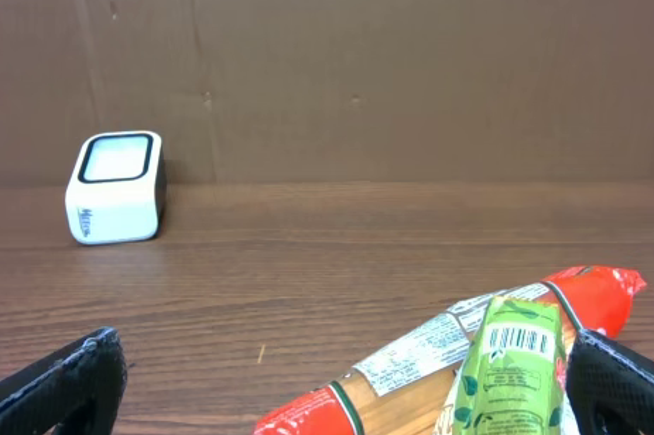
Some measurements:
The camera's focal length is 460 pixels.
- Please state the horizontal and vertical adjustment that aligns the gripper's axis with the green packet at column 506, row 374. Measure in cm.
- 7.8 centimeters to the right, 10.3 centimeters down.
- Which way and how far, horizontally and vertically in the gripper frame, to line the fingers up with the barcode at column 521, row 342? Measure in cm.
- 9.1 centimeters to the right, 9.9 centimeters down.
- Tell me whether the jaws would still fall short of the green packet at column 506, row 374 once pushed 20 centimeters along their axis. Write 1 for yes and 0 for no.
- 0
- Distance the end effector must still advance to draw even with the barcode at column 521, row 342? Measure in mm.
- 108 millimeters.
